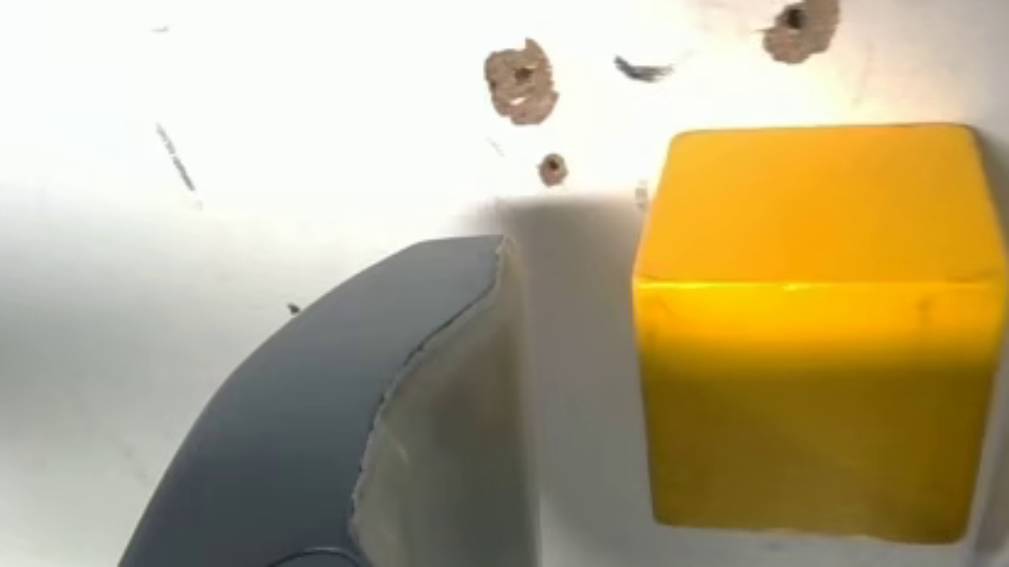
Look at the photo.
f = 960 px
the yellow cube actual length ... 5.3 cm
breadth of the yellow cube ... 3.7 cm
